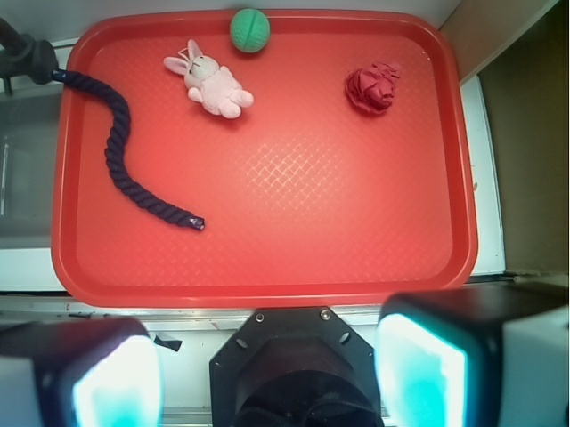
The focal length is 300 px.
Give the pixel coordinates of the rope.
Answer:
(117,151)

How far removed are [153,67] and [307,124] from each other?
168mm

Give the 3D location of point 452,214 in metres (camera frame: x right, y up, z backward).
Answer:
(0.183, 0.003, -0.288)

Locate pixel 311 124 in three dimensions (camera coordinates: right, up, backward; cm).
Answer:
(4.0, 9.2, -29.1)

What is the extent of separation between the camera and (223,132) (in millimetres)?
288

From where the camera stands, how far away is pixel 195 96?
268 mm

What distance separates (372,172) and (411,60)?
0.131 metres

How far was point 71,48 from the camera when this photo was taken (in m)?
0.293

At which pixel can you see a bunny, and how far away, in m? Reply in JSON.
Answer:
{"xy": [215, 84], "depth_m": 0.265}

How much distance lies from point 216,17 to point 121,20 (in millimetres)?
99

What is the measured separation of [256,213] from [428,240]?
0.565 ft

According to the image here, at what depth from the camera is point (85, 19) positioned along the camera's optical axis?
0.920 feet

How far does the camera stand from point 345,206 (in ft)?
0.940

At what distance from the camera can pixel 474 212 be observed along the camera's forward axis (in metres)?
0.278

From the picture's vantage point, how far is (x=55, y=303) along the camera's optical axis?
27.5 cm

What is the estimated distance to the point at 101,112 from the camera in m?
0.287

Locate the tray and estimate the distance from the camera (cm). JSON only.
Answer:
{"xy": [268, 268], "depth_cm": 28.0}
